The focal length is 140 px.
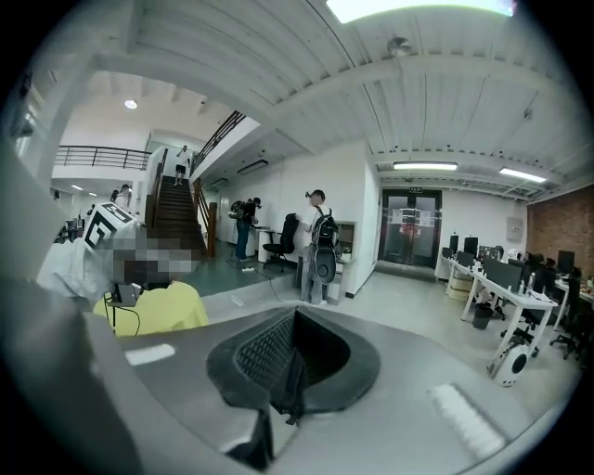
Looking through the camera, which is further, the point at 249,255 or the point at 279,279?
the point at 249,255

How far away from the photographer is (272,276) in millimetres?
1666

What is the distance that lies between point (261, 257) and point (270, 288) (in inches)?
29.62

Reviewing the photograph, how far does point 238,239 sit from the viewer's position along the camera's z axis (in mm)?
2090

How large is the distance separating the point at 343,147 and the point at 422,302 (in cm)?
226.1

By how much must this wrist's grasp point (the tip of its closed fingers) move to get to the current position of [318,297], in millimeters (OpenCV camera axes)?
(214, 605, 1328)

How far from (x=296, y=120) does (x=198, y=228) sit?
251.0cm

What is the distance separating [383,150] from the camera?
1.59 m

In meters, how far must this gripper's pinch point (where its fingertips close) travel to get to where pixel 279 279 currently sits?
1.64

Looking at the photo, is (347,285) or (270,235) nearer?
(347,285)

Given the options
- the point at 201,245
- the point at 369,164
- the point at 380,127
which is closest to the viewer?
the point at 380,127

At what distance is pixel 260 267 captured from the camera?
1921 millimetres

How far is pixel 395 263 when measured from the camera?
263.5 centimetres

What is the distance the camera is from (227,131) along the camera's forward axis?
1906 millimetres

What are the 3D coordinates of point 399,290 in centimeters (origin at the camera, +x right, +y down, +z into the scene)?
(150.5, 81.7, 176.5)

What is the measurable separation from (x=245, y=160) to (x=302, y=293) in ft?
8.01

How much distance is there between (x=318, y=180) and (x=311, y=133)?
0.62 m

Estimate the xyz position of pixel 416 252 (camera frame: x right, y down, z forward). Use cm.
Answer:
(239.7, 33.0, 237.2)

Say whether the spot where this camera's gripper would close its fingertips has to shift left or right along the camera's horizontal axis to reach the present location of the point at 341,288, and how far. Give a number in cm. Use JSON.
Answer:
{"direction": "right", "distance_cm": 46.3}

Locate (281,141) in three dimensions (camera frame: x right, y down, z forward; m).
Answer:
(-0.252, -1.332, 1.715)

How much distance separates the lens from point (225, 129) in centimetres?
195.6

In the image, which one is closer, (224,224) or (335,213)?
(335,213)

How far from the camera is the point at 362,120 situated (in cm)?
113.1

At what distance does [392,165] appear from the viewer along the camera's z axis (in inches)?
75.09

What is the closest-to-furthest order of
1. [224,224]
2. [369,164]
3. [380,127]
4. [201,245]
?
[380,127] → [369,164] → [201,245] → [224,224]

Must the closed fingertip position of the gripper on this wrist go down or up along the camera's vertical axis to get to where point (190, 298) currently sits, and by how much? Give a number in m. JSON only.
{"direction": "down", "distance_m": 0.199}

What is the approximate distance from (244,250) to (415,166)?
2641mm
